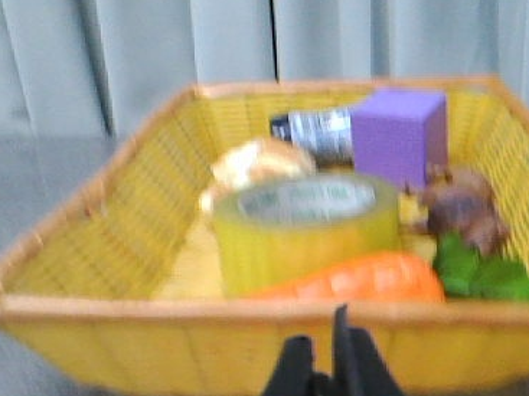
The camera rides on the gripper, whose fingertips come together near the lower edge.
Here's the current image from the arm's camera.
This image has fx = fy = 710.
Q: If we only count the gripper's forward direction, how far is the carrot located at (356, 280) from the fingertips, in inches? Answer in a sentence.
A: Moving straight along its axis, the tool tip reaches the level of the carrot located at (356, 280) after 8.4 in.
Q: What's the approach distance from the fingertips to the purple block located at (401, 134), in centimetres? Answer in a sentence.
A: The along-axis distance from the fingertips to the purple block located at (401, 134) works out to 42.0 cm.
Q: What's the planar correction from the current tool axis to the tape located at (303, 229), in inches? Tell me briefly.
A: It's 0.4 in left and 3.0 in down.
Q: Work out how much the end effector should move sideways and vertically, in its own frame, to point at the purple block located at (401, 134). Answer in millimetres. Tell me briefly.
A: It's 59 mm right and 75 mm down.
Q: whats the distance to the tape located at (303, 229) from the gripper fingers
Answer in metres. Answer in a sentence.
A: The distance separating the tape located at (303, 229) from the fingertips is 0.253 m.
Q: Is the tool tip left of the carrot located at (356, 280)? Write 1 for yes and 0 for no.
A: 1
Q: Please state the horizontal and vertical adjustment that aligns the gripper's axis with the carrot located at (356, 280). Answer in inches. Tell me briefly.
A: The gripper should go 0.6 in right and 3.6 in down.
